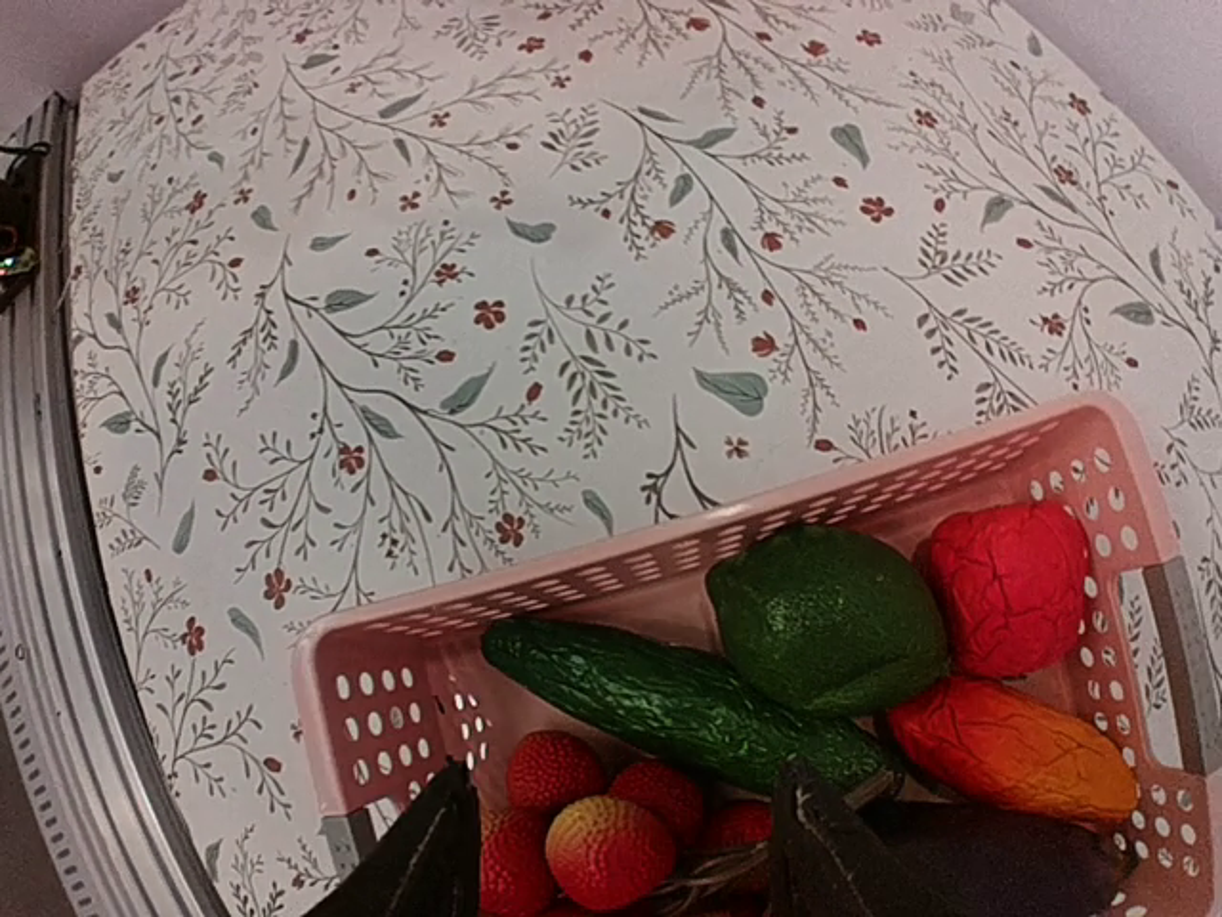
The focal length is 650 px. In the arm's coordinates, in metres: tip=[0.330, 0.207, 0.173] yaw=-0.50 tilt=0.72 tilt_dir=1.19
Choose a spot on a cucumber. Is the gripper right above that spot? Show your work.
Cucumber: at (676, 702)
Spot straight below the gripper: (660, 703)
Error right in the image: about 0.005 m
Error up in the image: about 0.001 m
Image right, in the arm's axes = (cos(yaw), sin(yaw)) = (cos(-0.50), sin(-0.50)) = (0.878, -0.479)
Image up, in the arm's axes = (-sin(yaw), cos(yaw)) = (0.479, 0.878)
Move = error right * image right + error up * image up = 0.005 * (0.878, -0.479) + 0.001 * (0.479, 0.878) = (0.005, -0.002) m
New position = tip + move = (0.330, 0.207) + (0.005, -0.002) = (0.335, 0.205) m
Length of the move = sqrt(0.005^2 + (-0.002)^2) = 0.005 m
Lined up (within 0.02 m)? 0.005 < 0.02, so yes
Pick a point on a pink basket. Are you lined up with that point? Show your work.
Pink basket: at (396, 688)
Spot straight below the gripper: (660, 703)
Error right in the image: about -0.097 m
Error up in the image: about 0.004 m
Image right, in the arm's axes = (cos(yaw), sin(yaw)) = (cos(-0.50), sin(-0.50)) = (0.878, -0.479)
Image up, in the arm's axes = (-sin(yaw), cos(yaw)) = (0.479, 0.878)
Move = error right * image right + error up * image up = -0.097 * (0.878, -0.479) + 0.004 * (0.479, 0.878) = (-0.083, 0.050) m
New position = tip + move = (0.330, 0.207) + (-0.083, 0.050) = (0.247, 0.257) m
Length of the move = sqrt((-0.083)^2 + 0.050^2) = 0.097 m
Lined up (within 0.02 m)? 0.097 >= 0.02, so no
